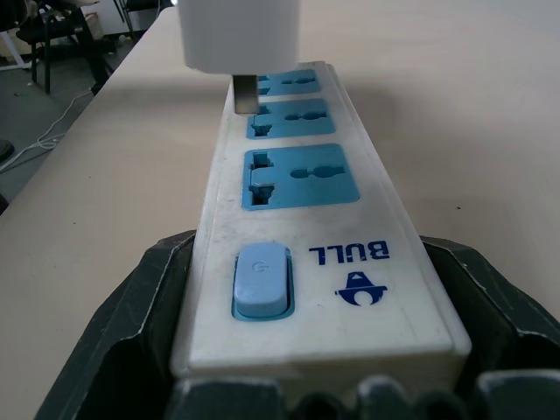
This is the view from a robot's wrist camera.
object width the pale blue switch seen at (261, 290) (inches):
0.4
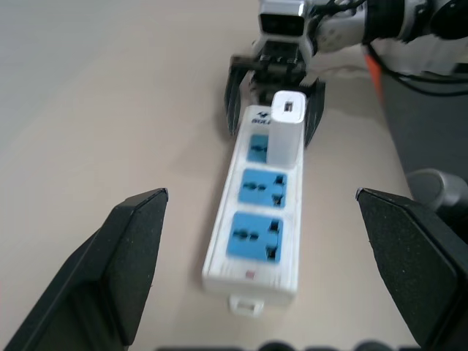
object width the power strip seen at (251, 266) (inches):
2.2
